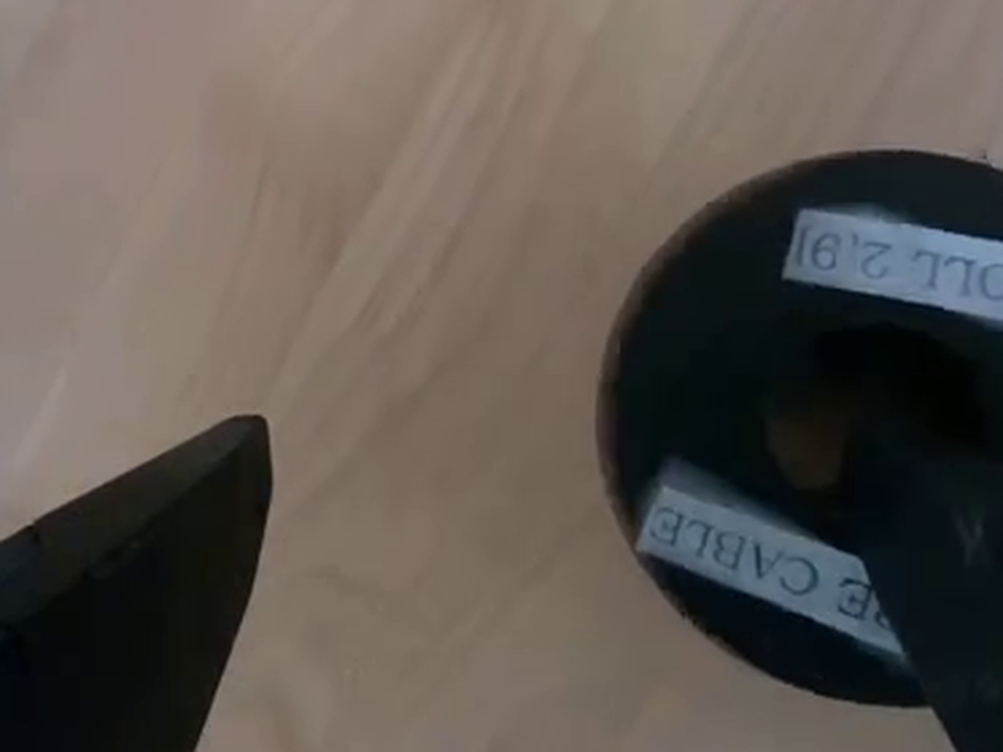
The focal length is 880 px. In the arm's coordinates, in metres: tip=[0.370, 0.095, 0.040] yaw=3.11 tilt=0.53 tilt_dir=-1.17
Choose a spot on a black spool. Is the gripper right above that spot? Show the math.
Black spool: at (699, 376)
Going straight down, the gripper lands at: (592, 449)
Error right in the picture ≈ 0.018 m
Error up in the picture ≈ 0.012 m
Picture right, in the arm's axes = (cos(yaw), sin(yaw)) = (cos(3.11), sin(3.11)) = (-1.000, 0.032)
Picture up, in the arm's axes = (-sin(yaw), cos(yaw)) = (-0.032, -1.000)
Move = error right × picture right + error up × picture up = 0.018 × (-1.000, 0.032) + 0.012 × (-0.032, -1.000) = (-0.018, -0.011) m
Target = tip + move = (0.370, 0.095) + (-0.018, -0.011) = (0.352, 0.084) m
Length of the move = √((-0.018)² + (-0.011)²) = 0.021 m
Lined up (within 0.02 m)? 0.021 ≥ 0.02, so no
